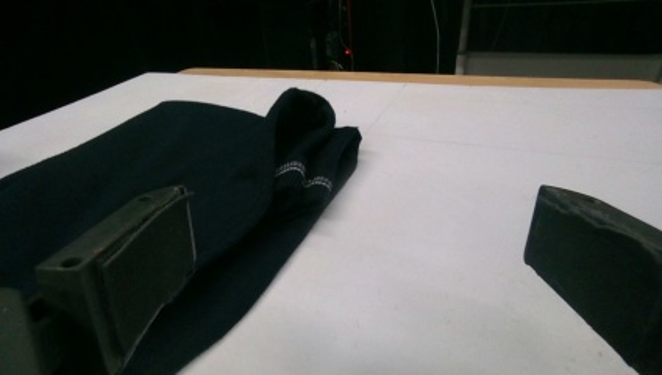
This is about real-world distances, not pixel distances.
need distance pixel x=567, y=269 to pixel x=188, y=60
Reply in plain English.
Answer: The real-world distance between pixel x=567, y=269 and pixel x=188, y=60 is approximately 166.4 cm.
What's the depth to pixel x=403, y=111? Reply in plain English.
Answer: The camera depth at pixel x=403, y=111 is 36.8 cm.
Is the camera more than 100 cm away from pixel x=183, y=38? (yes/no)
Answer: yes
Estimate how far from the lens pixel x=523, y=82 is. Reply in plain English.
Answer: The camera depth at pixel x=523, y=82 is 44.8 cm.
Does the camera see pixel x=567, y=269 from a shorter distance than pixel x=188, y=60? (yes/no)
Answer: yes
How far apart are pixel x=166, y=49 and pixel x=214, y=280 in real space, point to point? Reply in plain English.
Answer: Measured point to point, pixel x=166, y=49 and pixel x=214, y=280 are 150.1 cm apart.
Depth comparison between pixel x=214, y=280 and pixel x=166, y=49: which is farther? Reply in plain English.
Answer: Of the two, pixel x=214, y=280 and pixel x=166, y=49, the farther is pixel x=166, y=49.
